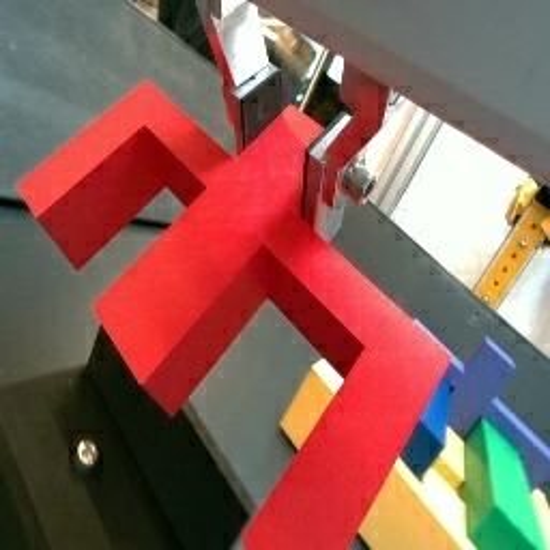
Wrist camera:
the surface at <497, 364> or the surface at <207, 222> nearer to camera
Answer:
surface at <207, 222>
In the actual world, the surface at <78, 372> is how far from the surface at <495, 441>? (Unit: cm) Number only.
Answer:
34.5
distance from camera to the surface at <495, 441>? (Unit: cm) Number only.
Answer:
30.4
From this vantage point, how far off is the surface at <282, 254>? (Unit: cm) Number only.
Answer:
11.4
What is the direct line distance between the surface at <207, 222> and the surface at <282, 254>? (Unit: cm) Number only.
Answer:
2.9
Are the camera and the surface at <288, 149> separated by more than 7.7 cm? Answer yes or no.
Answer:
yes
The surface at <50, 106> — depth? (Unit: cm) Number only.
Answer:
30.1
